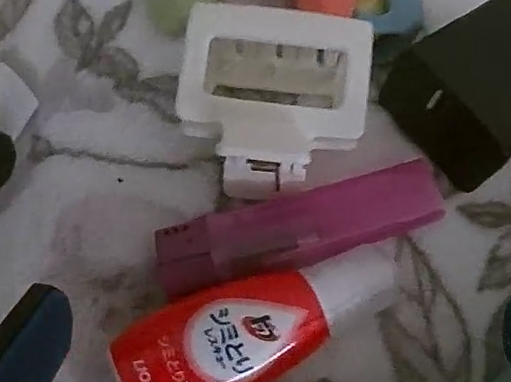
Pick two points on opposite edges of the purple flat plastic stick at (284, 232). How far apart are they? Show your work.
Real size ≈ 8.2 cm
Edge pixels: (155, 267), (441, 191)
Size in pixels = √((441 − 155)² + (267 − 191)²) = 296 px
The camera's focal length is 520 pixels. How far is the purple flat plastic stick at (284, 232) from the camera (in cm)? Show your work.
Depth = focal length × real size ÷ size in pixels = 520 × 8.2 ÷ 296 = 14.4 cm
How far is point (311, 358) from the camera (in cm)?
13.3
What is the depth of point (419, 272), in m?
0.144
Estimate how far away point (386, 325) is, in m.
0.137
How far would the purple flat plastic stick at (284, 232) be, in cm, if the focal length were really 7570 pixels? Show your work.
Depth = focal length × real size ÷ size in pixels = 7570 × 8.2 ÷ 296 = 209.7 cm
